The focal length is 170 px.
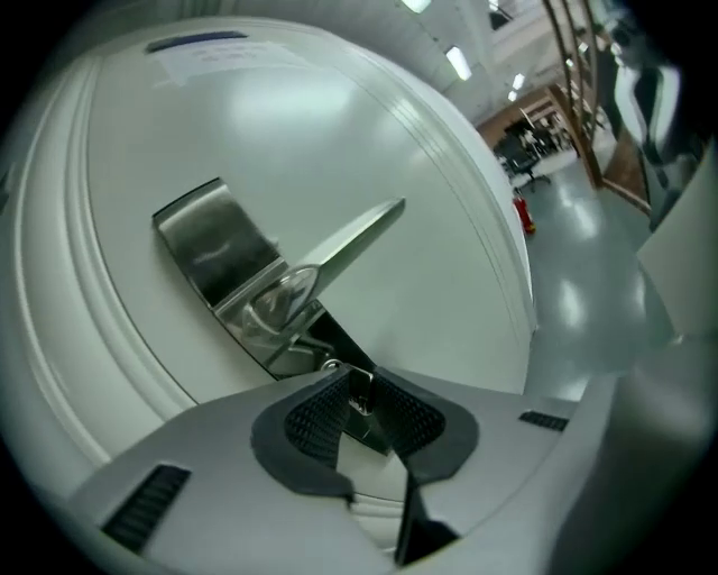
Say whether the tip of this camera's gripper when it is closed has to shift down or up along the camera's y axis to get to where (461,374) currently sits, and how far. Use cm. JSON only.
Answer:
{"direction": "down", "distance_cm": 9.9}

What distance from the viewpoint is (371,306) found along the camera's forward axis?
0.587ft

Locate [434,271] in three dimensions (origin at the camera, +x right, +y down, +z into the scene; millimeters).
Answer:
(118, -25, 250)

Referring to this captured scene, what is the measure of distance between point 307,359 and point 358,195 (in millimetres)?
191

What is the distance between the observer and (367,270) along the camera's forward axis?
0.184 m

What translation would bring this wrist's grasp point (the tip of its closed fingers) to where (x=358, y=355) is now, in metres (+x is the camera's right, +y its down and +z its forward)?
(-0.008, 0.009, 0.039)

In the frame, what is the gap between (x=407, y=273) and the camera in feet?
0.711

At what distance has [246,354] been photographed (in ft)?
0.354

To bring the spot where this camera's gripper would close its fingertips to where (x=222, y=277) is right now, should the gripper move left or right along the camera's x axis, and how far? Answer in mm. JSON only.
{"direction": "left", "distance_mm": 106}

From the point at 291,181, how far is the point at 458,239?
1.063 ft

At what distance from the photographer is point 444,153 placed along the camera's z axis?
42.5 centimetres

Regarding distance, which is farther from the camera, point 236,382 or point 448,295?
point 448,295

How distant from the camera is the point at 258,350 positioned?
0.107 meters

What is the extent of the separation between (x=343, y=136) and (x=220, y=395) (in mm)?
339

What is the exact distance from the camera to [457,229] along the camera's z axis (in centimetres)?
32.6

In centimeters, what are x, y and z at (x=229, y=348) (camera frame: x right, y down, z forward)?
(-9.5, 4.5, 10.2)

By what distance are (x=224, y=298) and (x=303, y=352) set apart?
0.071m

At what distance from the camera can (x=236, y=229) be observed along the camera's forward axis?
0.371ft

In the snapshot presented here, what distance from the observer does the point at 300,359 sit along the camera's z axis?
4.79 inches

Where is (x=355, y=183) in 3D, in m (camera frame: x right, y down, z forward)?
(-0.005, -0.134, 0.199)

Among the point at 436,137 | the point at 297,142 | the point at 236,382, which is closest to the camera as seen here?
the point at 236,382

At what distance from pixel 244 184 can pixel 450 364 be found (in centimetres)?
35.3

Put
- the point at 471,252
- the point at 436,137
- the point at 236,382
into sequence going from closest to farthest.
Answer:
the point at 236,382
the point at 471,252
the point at 436,137

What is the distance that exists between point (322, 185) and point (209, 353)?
193 mm

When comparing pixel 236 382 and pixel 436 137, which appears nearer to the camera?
pixel 236 382

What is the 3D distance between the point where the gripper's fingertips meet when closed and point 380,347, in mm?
68

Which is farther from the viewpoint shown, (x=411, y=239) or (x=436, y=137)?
(x=436, y=137)
